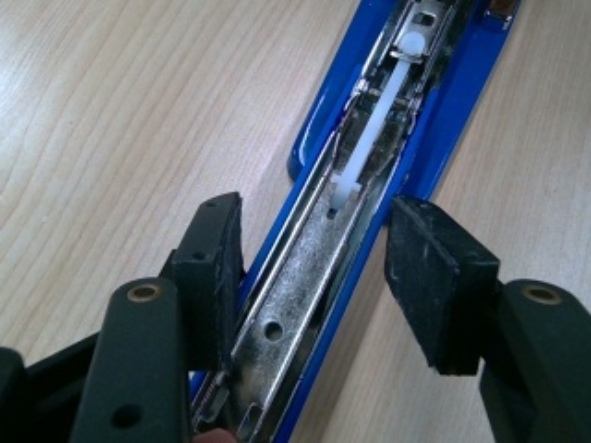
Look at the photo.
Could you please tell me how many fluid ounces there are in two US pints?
There are 32 US fluid ounces in two US pints.
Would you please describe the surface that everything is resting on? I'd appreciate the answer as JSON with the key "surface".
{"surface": "a light-coloured surface with a wood-grain pattern"}
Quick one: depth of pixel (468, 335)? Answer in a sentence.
The camera sees pixel (468, 335) at a depth of 3 inches.
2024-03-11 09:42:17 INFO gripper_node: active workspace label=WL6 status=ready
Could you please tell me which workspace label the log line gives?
The workspace label in the log line is WL6.
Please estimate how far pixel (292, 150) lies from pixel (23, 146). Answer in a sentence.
The vector from pixel (292, 150) to pixel (23, 146) has a length of 4 inches.
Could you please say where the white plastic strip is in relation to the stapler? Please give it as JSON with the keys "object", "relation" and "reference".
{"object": "white plastic strip", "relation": "in", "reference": "the metal channel of the stapler"}
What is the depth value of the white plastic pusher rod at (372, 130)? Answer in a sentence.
Measured from the camera, the white plastic pusher rod at (372, 130) is 4 inches away.
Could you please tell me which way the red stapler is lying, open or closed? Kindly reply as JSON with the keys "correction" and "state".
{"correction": "The stapler is blue, not red.", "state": "open"}
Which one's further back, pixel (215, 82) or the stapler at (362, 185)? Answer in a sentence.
Seen from the camera, of pixel (215, 82) and the stapler at (362, 185) the further one is pixel (215, 82).
